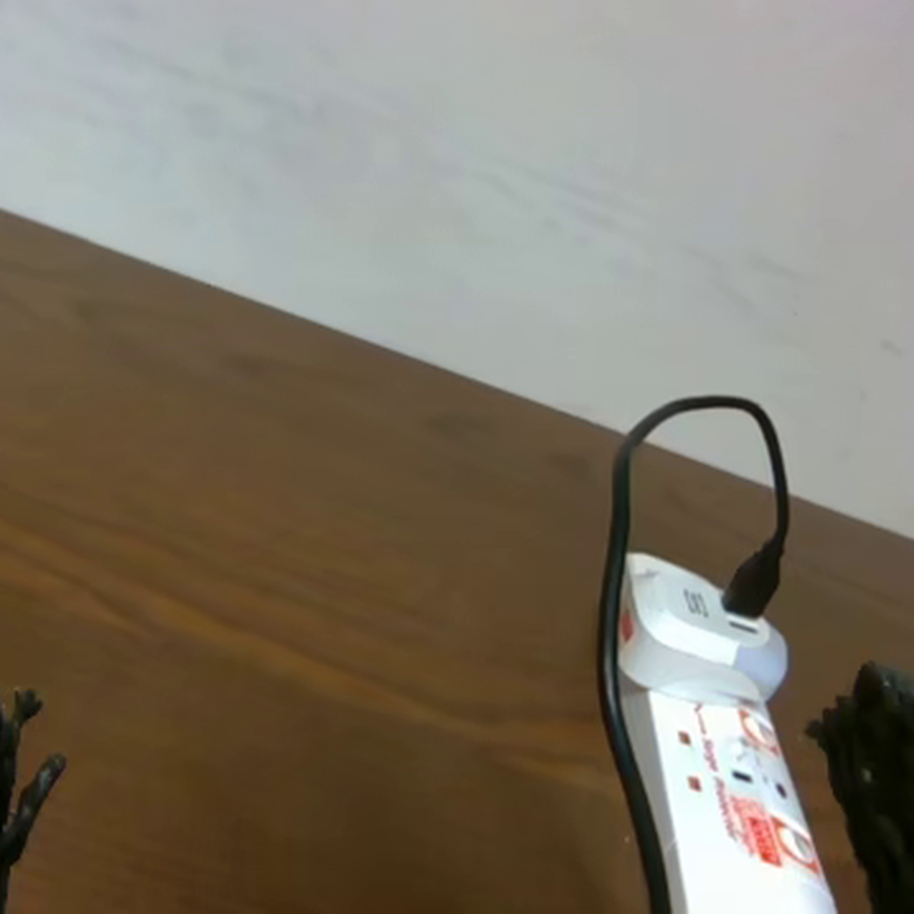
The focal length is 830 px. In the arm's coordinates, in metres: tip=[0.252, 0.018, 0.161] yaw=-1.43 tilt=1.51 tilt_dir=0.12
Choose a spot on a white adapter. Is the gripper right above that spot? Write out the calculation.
White adapter: at (704, 656)
Going straight down, the gripper lands: below the picture
Offset right in the picture ≈ 0.161 m
Offset up in the picture ≈ 0.190 m
Picture right, in the arm's axes = (cos(yaw), sin(yaw)) = (cos(-1.43), sin(-1.43)) = (0.140, -0.990)
Picture up, in the arm's axes = (-sin(yaw), cos(yaw)) = (0.990, 0.140)
Move = offset right · picture right + offset up · picture up = 0.161 · (0.140, -0.990) + 0.190 · (0.990, 0.140) = (0.211, -0.133) m
Target = tip + move = (0.252, 0.018) + (0.211, -0.133) = (0.463, -0.115) m
Length of the move = √(0.211² + (-0.133)²) = 0.249 m
Lined up (within 0.02 m)? 0.249 ≥ 0.02, so no
